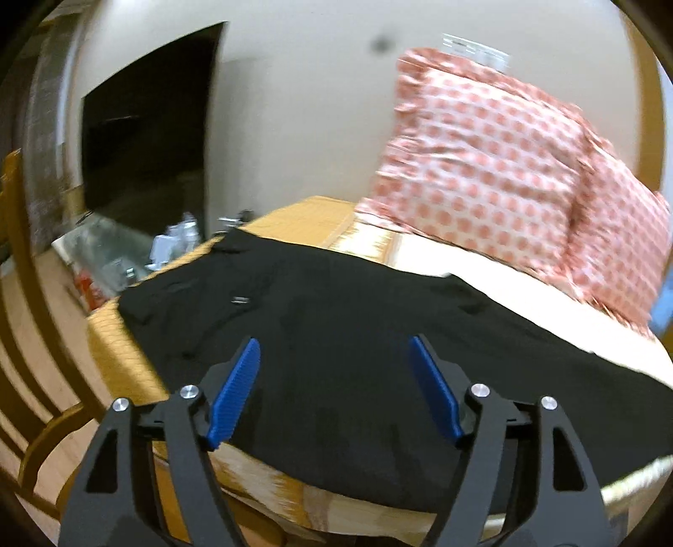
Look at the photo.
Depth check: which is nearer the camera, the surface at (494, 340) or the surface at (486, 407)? the surface at (486, 407)
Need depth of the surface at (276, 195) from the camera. 28.8 in
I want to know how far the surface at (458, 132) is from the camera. 16.6 in
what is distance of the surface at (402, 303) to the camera 10.0 in
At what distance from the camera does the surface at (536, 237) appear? 16.1 in
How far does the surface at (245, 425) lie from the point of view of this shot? 4.7 in
